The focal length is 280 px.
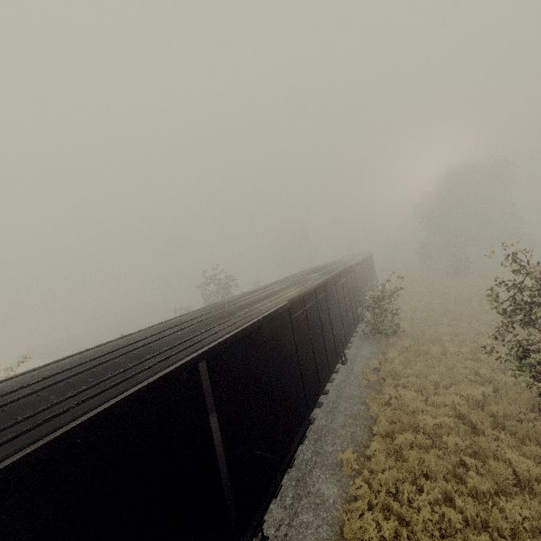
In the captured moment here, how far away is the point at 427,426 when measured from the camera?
29.9 ft

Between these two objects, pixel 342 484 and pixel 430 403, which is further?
pixel 430 403

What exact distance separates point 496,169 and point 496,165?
695 millimetres

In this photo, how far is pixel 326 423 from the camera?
9.96m

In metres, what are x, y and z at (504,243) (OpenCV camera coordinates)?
(6.97, -0.79, 8.34)

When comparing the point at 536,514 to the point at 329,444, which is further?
the point at 329,444

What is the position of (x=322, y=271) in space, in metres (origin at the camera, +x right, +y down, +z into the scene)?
(2.72, 0.07, 14.48)

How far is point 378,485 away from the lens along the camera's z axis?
732 centimetres

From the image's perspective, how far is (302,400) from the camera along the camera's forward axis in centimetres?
820

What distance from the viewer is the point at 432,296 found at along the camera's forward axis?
1025 inches

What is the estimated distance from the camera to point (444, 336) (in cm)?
1599

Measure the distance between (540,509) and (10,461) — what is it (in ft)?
30.5

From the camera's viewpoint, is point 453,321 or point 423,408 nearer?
point 423,408

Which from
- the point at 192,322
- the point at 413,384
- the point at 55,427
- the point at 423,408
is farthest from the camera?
the point at 413,384

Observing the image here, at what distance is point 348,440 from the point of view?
9.08 meters

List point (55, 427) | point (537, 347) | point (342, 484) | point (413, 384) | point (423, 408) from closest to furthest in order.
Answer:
point (55, 427) < point (342, 484) < point (537, 347) < point (423, 408) < point (413, 384)

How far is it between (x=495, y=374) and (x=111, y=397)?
13.8m

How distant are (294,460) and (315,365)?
2820mm

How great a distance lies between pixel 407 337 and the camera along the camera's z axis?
1733 cm
